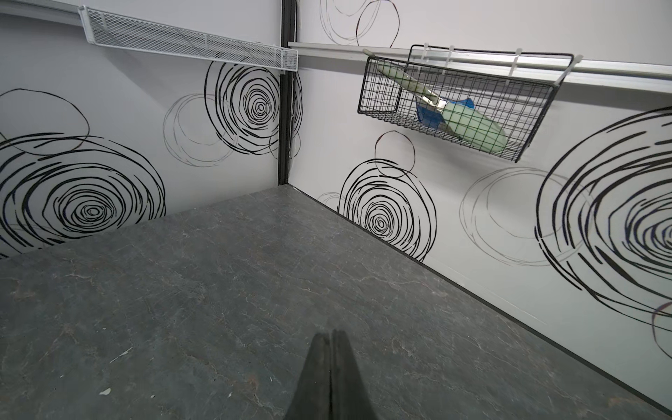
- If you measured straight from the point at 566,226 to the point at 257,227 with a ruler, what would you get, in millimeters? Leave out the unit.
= 650
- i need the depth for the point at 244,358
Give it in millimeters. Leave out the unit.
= 344
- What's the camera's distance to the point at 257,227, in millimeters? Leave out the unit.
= 623
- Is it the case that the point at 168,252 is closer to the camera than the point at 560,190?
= no
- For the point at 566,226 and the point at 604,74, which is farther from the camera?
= point at 566,226
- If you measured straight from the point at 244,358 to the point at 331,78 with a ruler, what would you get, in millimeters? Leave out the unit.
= 685
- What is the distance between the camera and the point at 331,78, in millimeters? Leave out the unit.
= 701
